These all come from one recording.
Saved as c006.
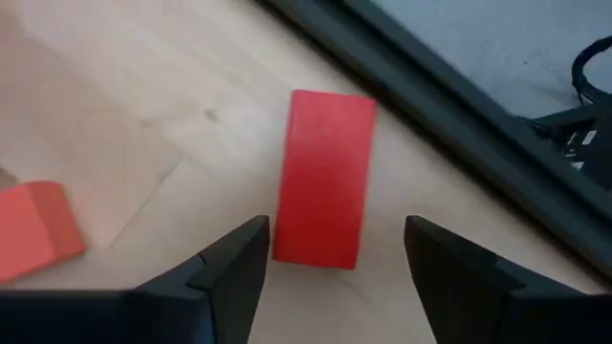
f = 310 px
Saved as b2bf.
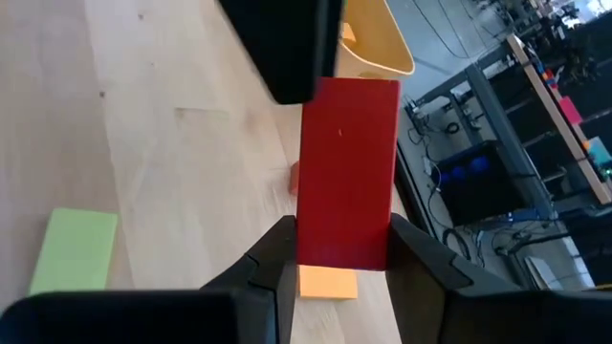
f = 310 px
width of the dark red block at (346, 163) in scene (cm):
2.9
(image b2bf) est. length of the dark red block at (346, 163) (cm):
6.0
